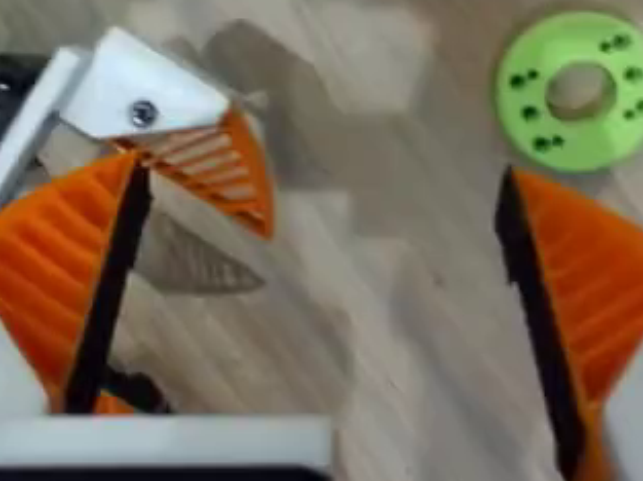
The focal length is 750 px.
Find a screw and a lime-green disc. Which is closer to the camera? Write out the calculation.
Screw: pixel (142, 112), depth ≈ 27.9 cm
Lime-green disc: pixel (576, 38), depth ≈ 40.3 cm
Compare the depths: 27.9 < 40.3
Answer: screw
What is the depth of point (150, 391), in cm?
47.5
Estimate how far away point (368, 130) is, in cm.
44.5
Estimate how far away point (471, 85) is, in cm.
43.3
